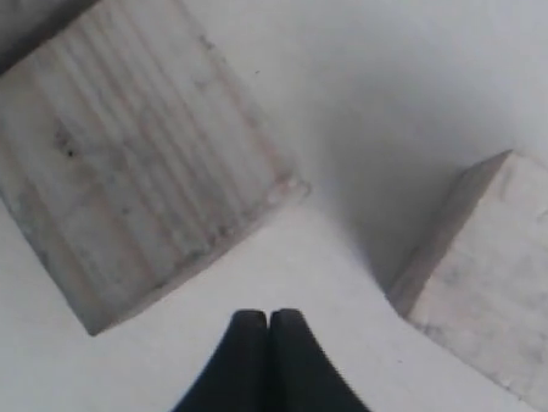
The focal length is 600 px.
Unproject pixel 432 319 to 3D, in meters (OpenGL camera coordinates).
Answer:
(0.030, -0.021, -0.114)

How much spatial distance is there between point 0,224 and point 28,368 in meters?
0.04

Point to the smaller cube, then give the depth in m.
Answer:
(541,284), 0.112 m

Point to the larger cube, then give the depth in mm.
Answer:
[126,144], 108 mm

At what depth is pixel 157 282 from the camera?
0.355 ft

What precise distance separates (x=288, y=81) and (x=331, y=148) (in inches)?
0.83

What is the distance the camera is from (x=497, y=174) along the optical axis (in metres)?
0.11

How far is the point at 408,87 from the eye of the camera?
153 mm

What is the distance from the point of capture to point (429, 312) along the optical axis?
114 mm

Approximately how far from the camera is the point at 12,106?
110mm

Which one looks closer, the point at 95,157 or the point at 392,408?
the point at 95,157

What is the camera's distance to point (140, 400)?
0.518ft

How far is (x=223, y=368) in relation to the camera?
9.3 centimetres

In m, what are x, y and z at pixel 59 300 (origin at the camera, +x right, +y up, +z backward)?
(-0.057, -0.025, -0.160)

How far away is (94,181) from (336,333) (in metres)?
0.08

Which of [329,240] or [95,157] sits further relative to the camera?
[329,240]

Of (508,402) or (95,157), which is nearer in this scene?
(95,157)

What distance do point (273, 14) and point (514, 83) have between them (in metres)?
0.06

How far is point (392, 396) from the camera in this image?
5.97 inches
